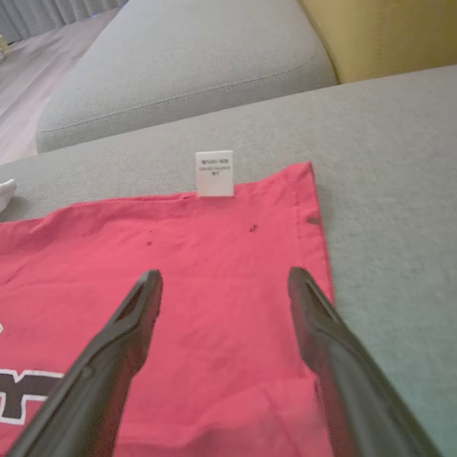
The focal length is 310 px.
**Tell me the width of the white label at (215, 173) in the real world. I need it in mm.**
27mm

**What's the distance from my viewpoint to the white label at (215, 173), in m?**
0.223m

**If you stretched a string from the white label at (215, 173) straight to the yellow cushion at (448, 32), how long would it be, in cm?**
38.4cm

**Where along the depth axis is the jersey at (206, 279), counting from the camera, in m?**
0.189m

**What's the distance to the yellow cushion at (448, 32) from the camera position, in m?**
0.369m

